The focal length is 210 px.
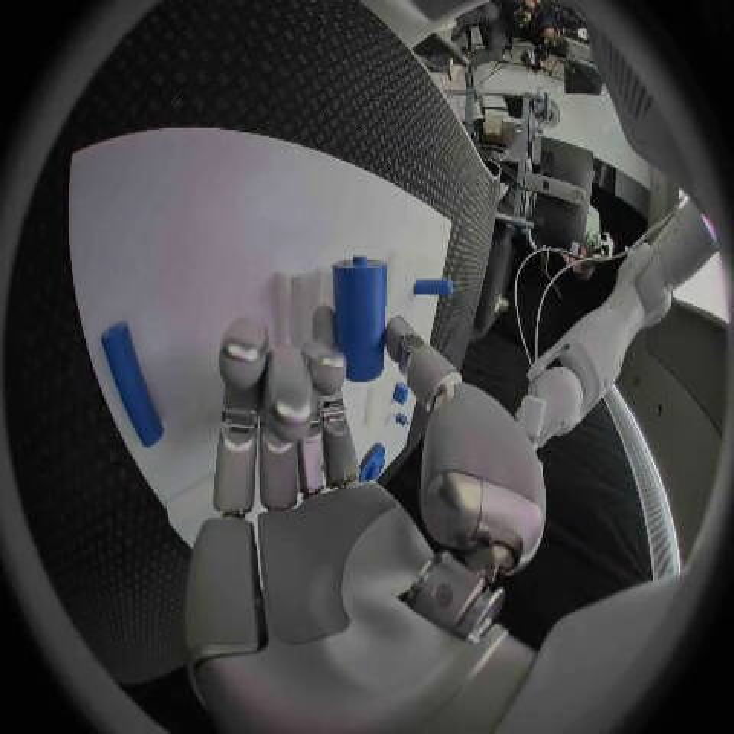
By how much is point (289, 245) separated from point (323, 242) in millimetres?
27

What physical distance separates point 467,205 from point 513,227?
3.385 ft

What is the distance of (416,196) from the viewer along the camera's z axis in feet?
0.647

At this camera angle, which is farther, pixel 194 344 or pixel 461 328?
pixel 461 328

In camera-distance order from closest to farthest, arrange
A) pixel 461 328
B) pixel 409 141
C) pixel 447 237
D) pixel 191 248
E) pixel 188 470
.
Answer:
pixel 191 248 → pixel 188 470 → pixel 409 141 → pixel 447 237 → pixel 461 328

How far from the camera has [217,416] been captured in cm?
11.7

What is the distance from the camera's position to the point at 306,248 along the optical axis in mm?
127

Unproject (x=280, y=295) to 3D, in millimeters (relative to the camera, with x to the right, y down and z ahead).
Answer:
(-53, -36, 126)

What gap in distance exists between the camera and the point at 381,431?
0.317 metres

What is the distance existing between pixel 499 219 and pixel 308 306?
1320mm

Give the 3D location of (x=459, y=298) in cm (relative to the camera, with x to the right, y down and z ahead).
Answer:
(22.7, -12.2, 43.4)

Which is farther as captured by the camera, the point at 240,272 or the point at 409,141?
the point at 409,141

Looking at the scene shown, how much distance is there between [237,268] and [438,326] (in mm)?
349

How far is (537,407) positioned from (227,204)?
15.28 inches

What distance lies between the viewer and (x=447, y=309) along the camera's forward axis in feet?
1.270

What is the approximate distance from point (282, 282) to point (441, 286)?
16.5cm

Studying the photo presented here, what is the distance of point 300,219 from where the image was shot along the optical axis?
0.116m

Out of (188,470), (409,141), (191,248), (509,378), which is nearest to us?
(191,248)

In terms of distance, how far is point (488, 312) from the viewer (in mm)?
1244

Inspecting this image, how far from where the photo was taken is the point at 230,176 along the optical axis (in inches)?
3.02

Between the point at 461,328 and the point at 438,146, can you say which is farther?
the point at 461,328

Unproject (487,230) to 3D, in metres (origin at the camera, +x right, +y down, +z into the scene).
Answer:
(0.354, -0.303, 0.466)

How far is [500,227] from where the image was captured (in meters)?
1.054
